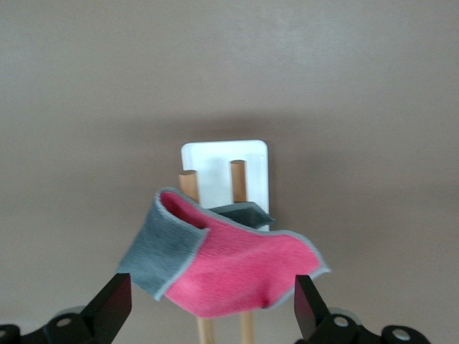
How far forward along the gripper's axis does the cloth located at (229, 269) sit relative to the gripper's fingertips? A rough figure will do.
8 centimeters.
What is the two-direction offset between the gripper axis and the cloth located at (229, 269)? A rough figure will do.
1 centimeter right; 3 centimeters down.
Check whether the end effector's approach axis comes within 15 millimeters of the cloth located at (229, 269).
No.
